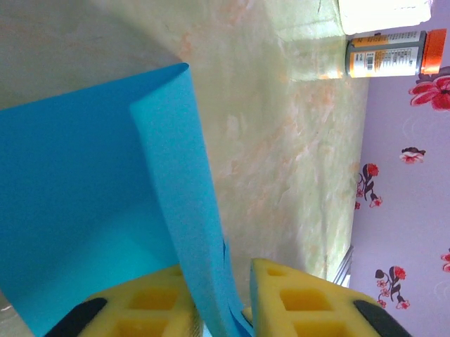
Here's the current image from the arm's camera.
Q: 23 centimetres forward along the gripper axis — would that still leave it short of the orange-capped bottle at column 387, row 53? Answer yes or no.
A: Yes
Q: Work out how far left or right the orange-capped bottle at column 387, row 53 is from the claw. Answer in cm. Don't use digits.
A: Right twenty centimetres
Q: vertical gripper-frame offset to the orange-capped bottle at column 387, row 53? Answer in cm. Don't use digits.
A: Up three centimetres
